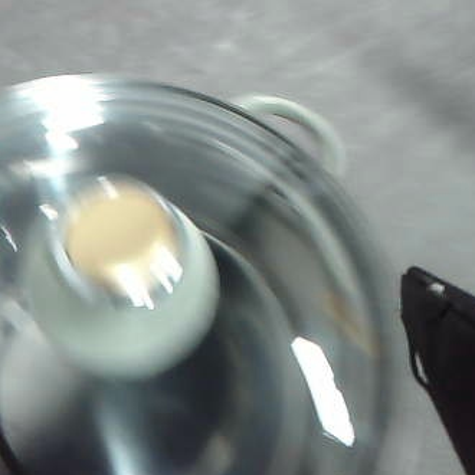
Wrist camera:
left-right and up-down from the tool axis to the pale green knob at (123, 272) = 2 cm left and 4 cm down
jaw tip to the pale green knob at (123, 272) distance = 9 cm
